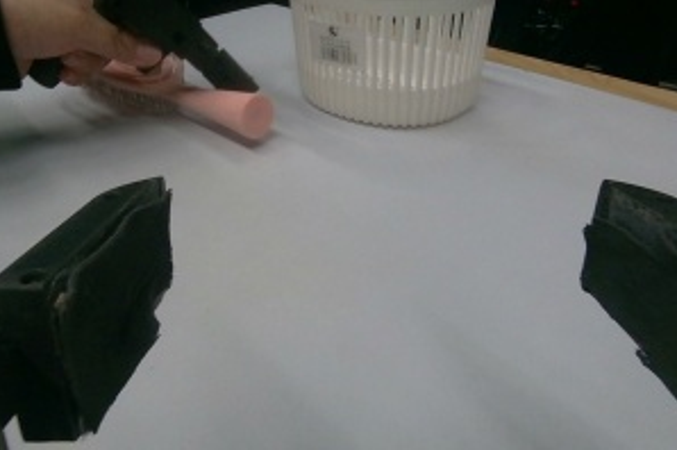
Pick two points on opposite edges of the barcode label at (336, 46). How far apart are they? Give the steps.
Real size: about 2.5 cm
Opposite edges: (335, 61), (339, 25)
Size in pixels = sqrt((339 - 335)^2 + (61 - 25)^2) = 36 px
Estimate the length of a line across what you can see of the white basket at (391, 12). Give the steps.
Real size: about 14.1 cm
Opposite edges: (294, 15), (491, 15)
Size in pixels = 491 - 294 = 197 px
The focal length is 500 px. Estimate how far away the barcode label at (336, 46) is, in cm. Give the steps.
Distance = focal length * real size / size in pixels = 500 * 2.5 / 36 = 34.7 cm
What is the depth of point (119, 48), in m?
0.33
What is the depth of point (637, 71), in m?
1.62
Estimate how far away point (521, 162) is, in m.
0.32
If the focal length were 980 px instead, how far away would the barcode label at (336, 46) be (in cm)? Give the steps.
Distance = focal length * real size / size in pixels = 980 * 2.5 / 36 = 68.1 cm
